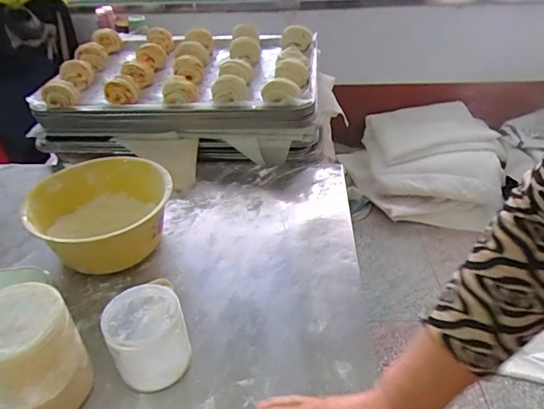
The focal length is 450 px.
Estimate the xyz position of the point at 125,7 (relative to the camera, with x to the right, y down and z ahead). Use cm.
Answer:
(-72.1, -96.7, 221.4)

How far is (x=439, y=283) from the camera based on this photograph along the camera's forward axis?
1642 mm

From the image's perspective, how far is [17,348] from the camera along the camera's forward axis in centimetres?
41.2

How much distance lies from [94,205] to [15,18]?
165.3cm

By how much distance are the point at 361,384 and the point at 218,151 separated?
551 millimetres

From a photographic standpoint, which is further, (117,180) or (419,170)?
(419,170)

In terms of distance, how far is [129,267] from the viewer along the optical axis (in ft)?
2.166

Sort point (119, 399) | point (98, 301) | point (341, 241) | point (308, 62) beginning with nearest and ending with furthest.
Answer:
1. point (119, 399)
2. point (98, 301)
3. point (341, 241)
4. point (308, 62)

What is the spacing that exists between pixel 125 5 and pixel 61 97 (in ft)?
4.961

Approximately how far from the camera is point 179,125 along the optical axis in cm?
90.0

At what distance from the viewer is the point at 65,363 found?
1.484 feet

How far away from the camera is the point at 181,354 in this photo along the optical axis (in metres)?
0.509

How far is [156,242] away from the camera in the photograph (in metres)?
0.664

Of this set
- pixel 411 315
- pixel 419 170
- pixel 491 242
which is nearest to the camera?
pixel 491 242

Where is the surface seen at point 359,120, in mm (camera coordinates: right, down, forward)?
(422, -404, 2170)

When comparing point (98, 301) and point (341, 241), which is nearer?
point (98, 301)

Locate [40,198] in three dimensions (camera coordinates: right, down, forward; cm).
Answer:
(-34.2, -0.9, 66.5)

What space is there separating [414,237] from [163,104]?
126.1 centimetres

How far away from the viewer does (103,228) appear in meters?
0.699

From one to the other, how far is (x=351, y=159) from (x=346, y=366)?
162.6cm

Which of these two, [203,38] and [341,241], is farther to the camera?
[203,38]

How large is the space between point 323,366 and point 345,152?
1.668m

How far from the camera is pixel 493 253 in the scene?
0.379 m
